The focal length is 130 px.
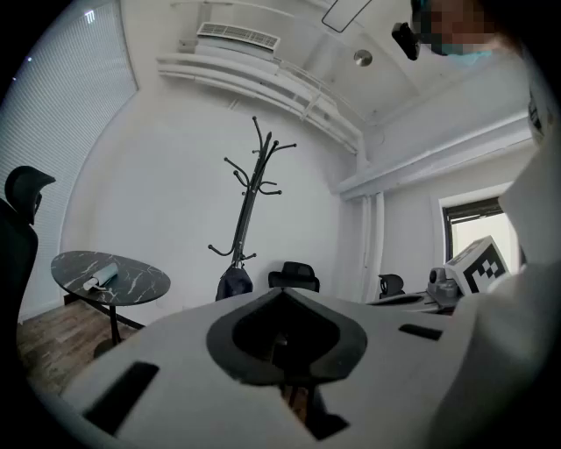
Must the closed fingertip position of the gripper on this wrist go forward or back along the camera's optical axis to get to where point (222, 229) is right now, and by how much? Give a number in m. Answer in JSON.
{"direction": "forward", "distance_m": 1.027}

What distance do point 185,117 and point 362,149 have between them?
219.6cm

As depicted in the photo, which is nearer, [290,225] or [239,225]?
[239,225]

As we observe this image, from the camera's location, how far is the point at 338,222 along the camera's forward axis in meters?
1.709

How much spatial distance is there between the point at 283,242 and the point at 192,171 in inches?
45.23

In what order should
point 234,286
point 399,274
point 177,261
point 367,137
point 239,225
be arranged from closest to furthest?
point 234,286
point 239,225
point 177,261
point 399,274
point 367,137

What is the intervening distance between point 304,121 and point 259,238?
1.886 meters

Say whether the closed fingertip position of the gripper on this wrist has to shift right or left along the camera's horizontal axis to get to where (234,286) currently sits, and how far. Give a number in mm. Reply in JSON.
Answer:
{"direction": "left", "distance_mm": 176}

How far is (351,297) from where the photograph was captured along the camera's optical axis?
1.321m

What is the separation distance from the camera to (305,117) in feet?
4.624

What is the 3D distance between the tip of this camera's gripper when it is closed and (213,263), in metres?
1.170

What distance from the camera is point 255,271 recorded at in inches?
47.15

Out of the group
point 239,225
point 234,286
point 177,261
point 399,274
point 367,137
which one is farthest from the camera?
point 367,137

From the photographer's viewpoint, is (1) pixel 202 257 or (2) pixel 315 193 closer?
(1) pixel 202 257

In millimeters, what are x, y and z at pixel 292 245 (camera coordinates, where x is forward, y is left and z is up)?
(1382, -119, -242)

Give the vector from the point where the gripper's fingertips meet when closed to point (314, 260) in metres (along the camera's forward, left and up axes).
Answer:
(1.360, -0.374, -0.372)

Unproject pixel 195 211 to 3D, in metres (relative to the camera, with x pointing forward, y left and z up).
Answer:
(1.059, 0.767, 0.102)

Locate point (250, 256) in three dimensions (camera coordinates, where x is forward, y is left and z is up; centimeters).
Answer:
(65.2, 15.7, -17.0)

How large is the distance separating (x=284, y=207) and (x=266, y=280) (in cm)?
77.0

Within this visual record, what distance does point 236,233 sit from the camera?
22.55 inches

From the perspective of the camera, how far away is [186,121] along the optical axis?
3.590 feet

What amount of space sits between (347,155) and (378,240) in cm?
155.7

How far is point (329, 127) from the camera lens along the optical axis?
4.897 ft

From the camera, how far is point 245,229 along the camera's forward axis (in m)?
0.586

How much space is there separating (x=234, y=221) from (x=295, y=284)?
2.713 feet

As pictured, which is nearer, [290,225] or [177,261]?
[177,261]

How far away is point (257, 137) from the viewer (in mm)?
1404
